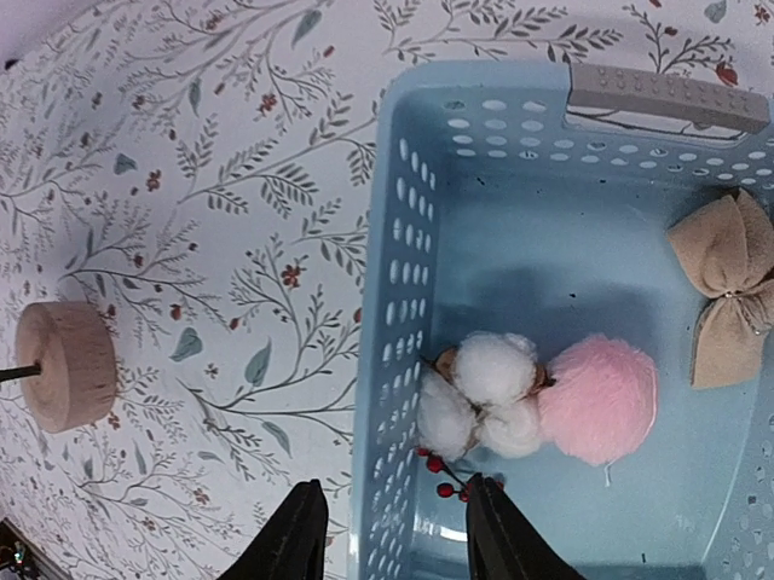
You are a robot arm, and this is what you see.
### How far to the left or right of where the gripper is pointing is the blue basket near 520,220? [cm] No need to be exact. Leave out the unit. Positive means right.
7

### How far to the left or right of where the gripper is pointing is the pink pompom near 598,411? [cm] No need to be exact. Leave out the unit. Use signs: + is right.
9

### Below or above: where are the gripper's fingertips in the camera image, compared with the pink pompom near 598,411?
below

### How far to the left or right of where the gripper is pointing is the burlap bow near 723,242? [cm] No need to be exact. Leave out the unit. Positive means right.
16

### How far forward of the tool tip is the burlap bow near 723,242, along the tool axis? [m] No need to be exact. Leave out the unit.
0.08

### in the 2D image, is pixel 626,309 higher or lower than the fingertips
higher

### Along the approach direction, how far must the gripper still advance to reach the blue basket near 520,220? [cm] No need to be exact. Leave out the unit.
13

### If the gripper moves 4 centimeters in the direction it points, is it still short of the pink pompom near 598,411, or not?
yes

